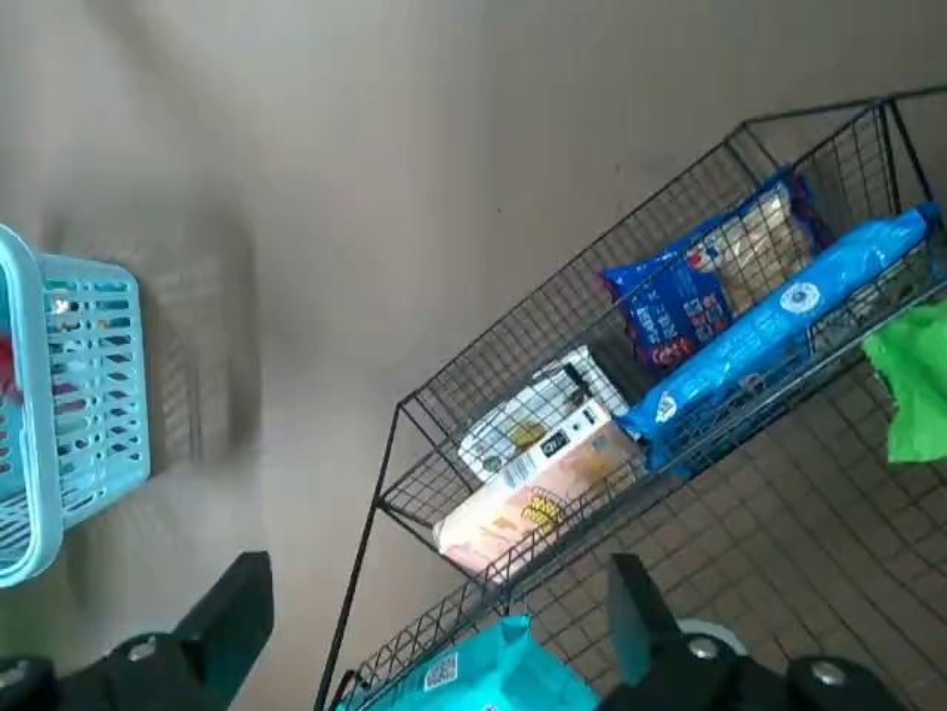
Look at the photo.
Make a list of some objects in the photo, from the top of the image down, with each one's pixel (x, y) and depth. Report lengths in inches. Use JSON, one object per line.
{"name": "dark blue snack bag", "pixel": [672, 308], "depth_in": 20.1}
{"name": "long blue snack package", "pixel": [768, 336], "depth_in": 14.2}
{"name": "green plastic bag", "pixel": [910, 351], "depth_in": 7.4}
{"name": "white patterned package", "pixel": [563, 385], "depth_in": 20.8}
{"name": "light blue plastic basket", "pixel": [76, 443], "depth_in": 21.9}
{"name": "beige cardboard box", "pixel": [534, 491], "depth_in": 15.8}
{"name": "black wire basket shelf", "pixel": [776, 513], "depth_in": 22.5}
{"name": "turquoise plastic package", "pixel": [500, 667], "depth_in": 8.8}

